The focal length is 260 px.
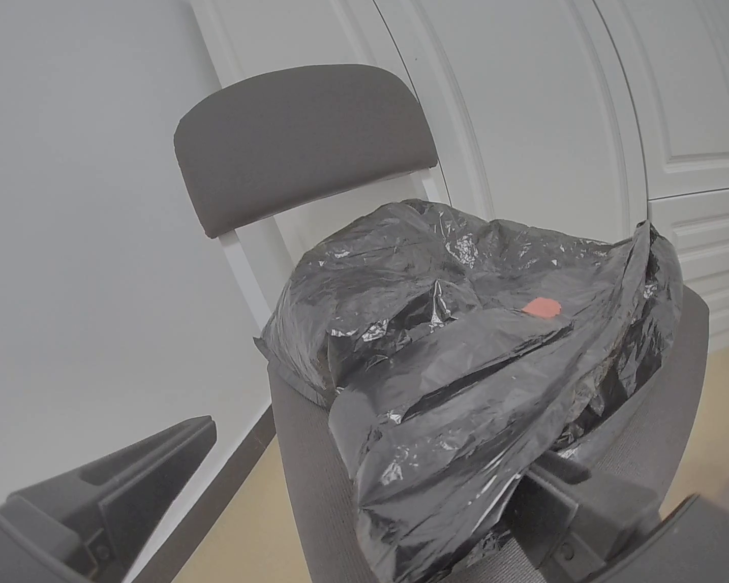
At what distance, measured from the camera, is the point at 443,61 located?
0.37 meters

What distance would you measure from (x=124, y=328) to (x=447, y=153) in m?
0.72

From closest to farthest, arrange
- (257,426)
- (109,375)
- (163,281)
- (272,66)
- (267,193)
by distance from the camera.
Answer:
(267,193) → (109,375) → (272,66) → (163,281) → (257,426)

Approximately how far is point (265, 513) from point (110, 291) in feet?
2.05

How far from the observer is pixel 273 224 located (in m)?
0.61

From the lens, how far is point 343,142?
13.40 inches

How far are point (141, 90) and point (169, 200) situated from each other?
27.4cm

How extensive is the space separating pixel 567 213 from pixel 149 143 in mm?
859

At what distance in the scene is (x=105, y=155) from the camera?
1.068 feet

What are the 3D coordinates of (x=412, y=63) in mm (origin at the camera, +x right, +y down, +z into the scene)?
(97, -408, 384)

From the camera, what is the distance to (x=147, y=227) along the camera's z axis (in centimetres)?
46.2

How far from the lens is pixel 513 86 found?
1.166ft

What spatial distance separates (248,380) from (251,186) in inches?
23.63

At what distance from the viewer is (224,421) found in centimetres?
60.0

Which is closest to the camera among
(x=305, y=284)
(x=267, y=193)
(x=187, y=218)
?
(x=305, y=284)

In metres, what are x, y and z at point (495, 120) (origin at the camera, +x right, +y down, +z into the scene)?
(0.238, -0.297, 0.394)

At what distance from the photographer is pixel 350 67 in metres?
0.34

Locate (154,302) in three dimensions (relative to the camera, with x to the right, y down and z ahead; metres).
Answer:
(-0.470, 0.024, 0.480)

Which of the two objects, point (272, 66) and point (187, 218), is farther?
point (187, 218)

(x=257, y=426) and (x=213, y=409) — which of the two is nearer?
(x=213, y=409)

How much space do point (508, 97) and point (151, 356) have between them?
87.1 cm

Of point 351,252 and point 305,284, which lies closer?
point 305,284

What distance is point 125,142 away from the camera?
357mm
